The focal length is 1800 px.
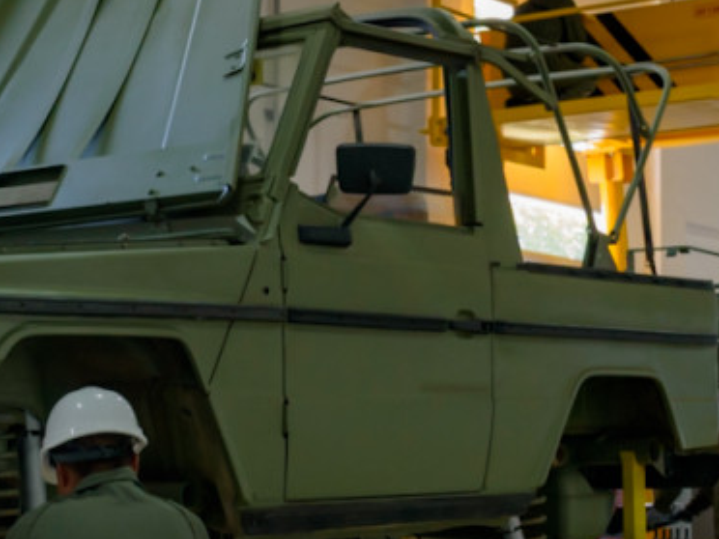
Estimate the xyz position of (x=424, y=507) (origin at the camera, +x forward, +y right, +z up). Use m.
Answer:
(5.77, 0.21, -0.76)

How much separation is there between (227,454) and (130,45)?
1619 mm

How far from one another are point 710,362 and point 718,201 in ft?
39.1

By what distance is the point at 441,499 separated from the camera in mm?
5861

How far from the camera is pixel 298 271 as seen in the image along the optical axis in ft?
17.4

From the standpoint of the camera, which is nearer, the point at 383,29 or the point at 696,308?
the point at 383,29

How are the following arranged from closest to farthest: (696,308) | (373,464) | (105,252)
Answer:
(105,252) → (373,464) → (696,308)

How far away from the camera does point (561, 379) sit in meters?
6.38

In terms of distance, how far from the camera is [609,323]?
6659 mm

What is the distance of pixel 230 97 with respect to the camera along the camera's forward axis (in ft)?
18.4

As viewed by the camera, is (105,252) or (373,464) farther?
(373,464)

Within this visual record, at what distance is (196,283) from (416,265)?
105cm

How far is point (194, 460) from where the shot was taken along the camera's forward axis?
5.21 metres

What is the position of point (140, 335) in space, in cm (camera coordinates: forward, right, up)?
(474, -58, -17)

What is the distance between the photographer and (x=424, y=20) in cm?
647

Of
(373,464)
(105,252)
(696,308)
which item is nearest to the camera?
(105,252)

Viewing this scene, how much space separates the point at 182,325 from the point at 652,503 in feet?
11.5

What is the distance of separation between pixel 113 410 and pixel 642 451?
3.26m

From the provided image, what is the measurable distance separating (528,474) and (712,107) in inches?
325

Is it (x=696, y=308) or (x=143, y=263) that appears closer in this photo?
(x=143, y=263)

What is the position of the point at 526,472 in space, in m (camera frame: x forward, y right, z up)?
(6.25, 0.57, -0.70)

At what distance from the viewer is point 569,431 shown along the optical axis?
23.2 ft

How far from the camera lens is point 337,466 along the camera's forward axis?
540 cm
